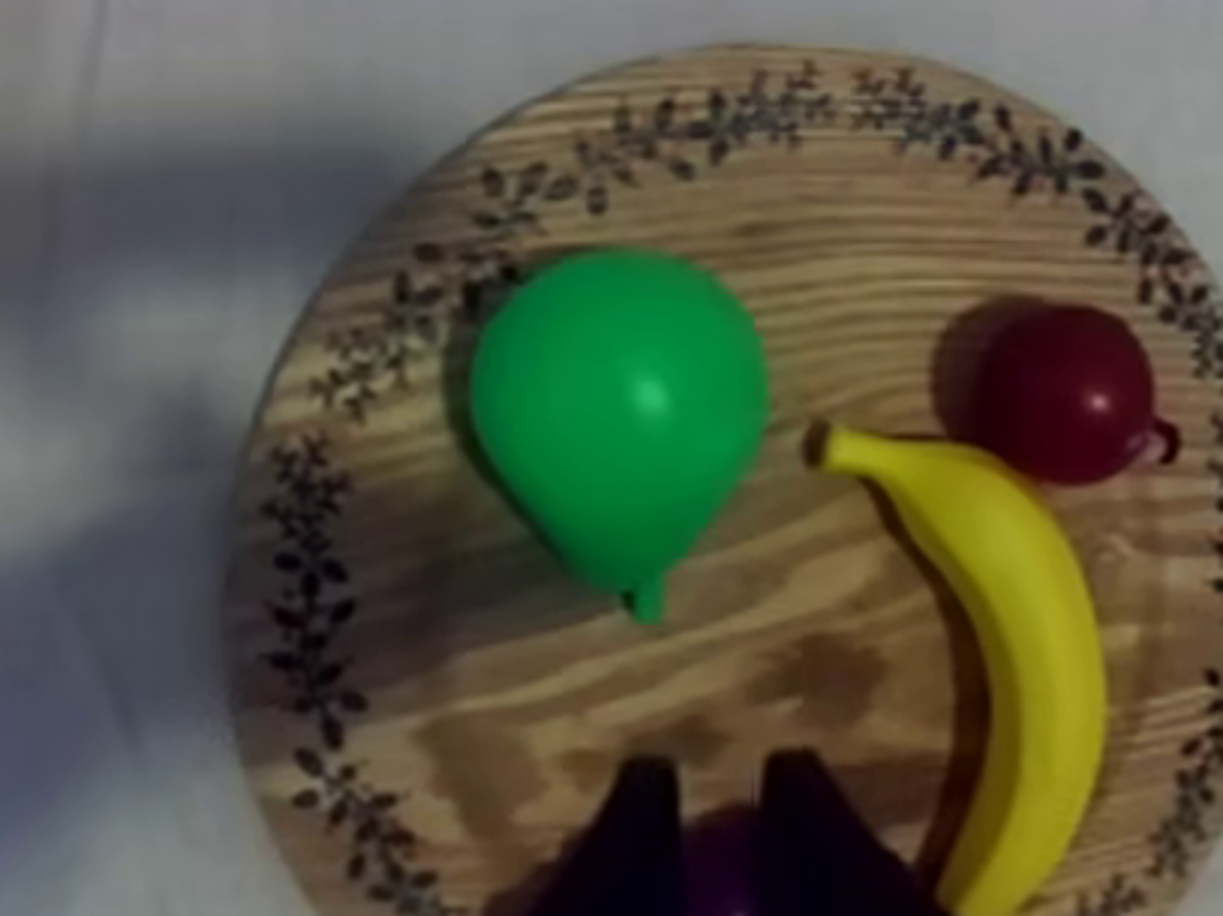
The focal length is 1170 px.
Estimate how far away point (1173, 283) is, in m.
0.334
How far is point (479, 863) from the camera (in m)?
0.319
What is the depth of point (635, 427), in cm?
26.1
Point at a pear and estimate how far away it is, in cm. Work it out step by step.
Location: (617, 391)
Endpoints: (535, 530), (695, 265)
Size in pixels = √((695 − 535)² + (530 − 265)²) = 310 px
Real size ≈ 7.5 cm
Distance from the camera = focal length × real size ÷ size in pixels = 1170 × 7.5 ÷ 310 = 28.3 cm
